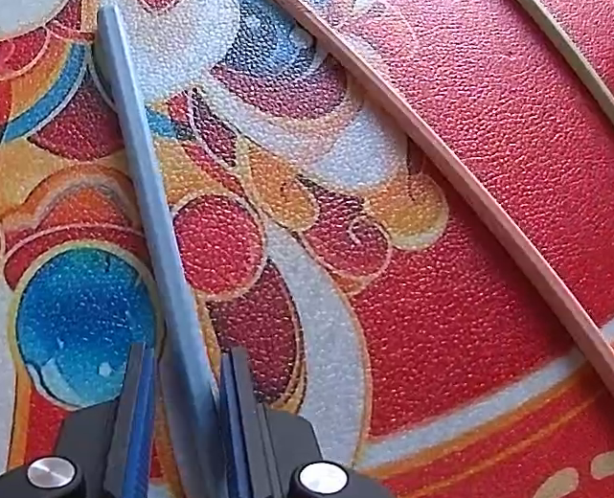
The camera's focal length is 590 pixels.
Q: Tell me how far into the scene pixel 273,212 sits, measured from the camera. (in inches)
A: 5.9
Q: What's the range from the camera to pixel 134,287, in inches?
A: 5.3
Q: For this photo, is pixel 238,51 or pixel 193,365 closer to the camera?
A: pixel 193,365
